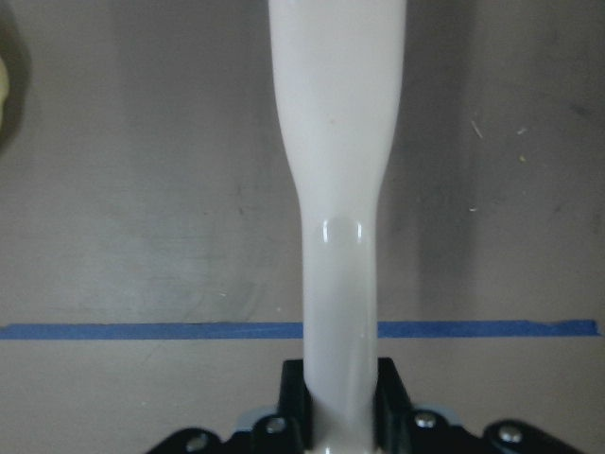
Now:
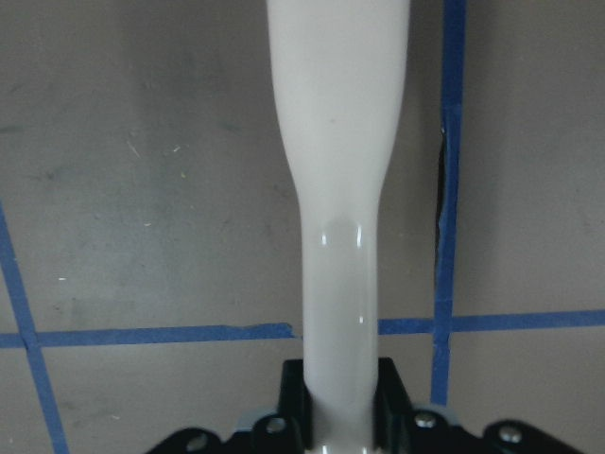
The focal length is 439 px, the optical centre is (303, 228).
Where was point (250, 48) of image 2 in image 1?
out of view
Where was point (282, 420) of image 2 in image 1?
on the gripper
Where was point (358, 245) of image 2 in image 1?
moved
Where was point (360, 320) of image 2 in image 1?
moved
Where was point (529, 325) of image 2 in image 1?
out of view
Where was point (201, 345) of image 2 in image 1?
[497, 341]
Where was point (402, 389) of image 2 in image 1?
on the gripper
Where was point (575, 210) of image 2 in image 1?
out of view
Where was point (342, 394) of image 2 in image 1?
moved
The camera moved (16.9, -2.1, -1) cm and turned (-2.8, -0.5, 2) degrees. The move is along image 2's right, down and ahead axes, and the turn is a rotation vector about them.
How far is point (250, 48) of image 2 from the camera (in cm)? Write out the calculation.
Match in image 1: out of view, so can't triangulate
Depth ≈ 20.3 cm
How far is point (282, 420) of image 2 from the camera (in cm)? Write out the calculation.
Match in image 1: it moves with the camera, so can't triangulate
Depth ≈ 11.5 cm
